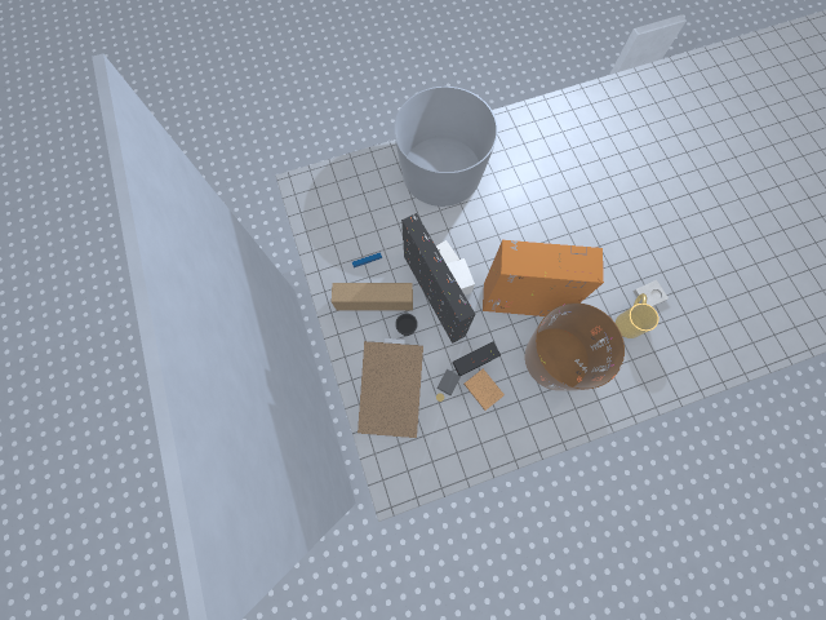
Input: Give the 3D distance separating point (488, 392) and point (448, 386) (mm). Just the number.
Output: 95
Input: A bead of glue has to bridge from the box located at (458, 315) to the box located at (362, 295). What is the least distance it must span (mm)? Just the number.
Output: 25
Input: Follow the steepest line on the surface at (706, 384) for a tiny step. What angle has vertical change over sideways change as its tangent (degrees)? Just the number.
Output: 0
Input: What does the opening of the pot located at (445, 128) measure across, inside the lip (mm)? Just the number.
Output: 238
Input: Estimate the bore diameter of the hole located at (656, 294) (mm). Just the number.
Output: 27
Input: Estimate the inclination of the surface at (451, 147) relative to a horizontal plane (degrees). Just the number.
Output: 0
